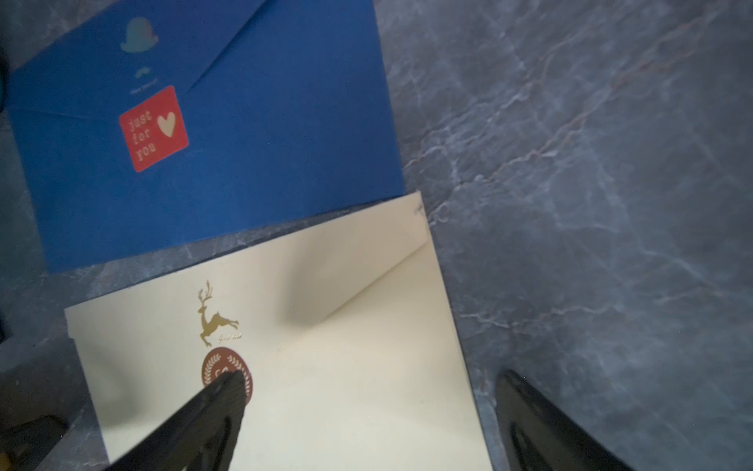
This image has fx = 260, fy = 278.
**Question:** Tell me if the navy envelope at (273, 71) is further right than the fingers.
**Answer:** No

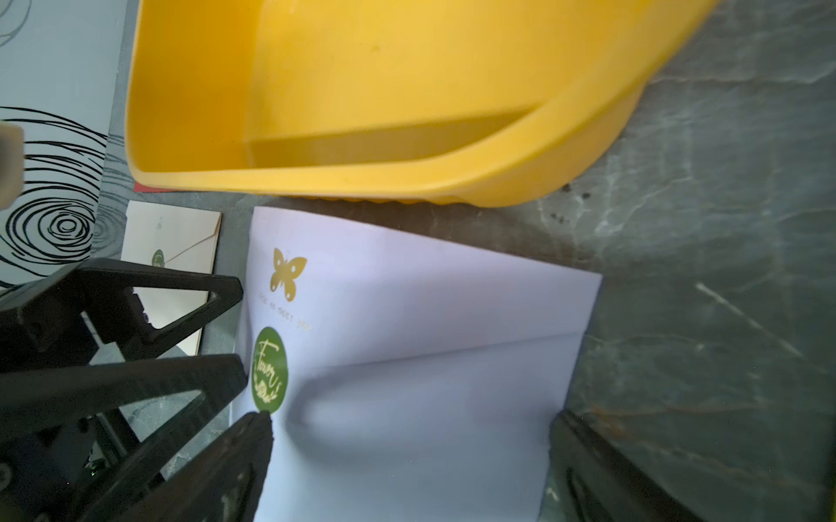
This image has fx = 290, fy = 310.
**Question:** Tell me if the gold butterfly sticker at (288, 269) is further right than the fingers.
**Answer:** No

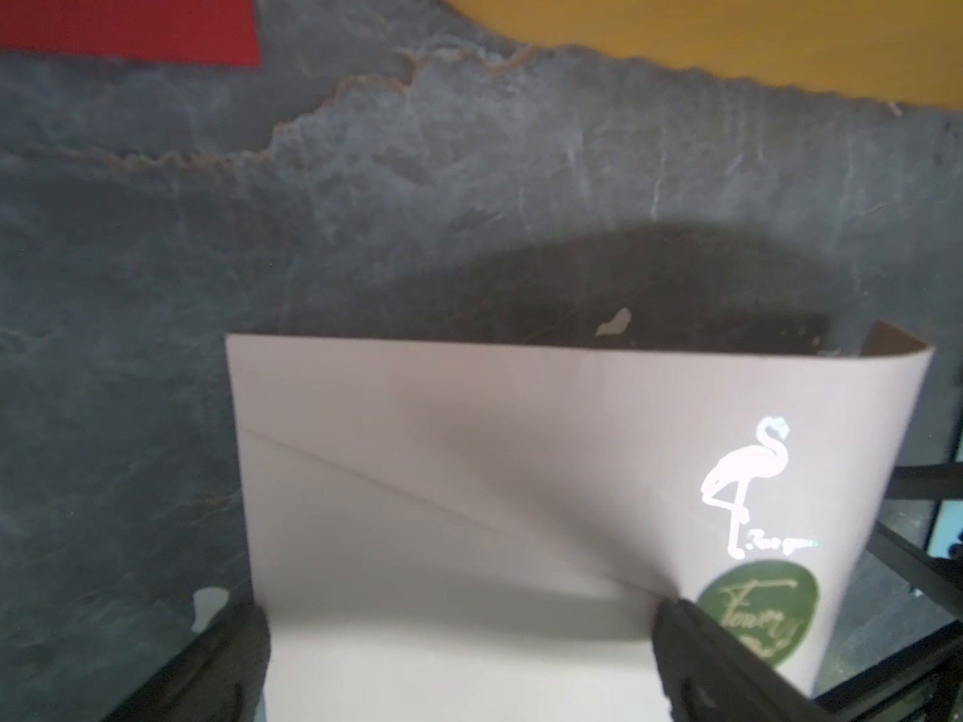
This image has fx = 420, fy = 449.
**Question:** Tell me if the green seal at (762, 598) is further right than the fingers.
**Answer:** Yes

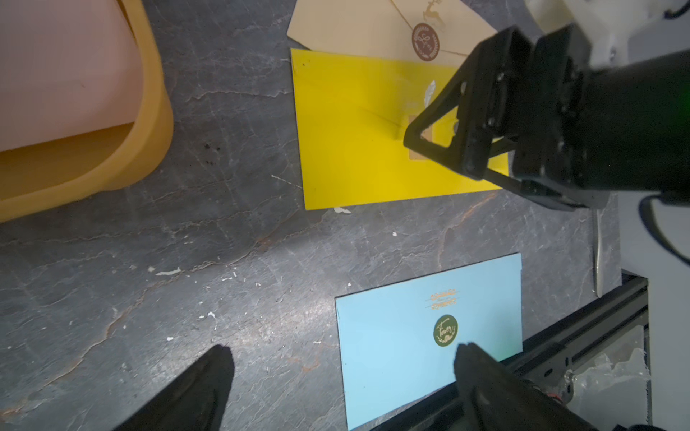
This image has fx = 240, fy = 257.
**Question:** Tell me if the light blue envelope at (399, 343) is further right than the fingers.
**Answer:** Yes

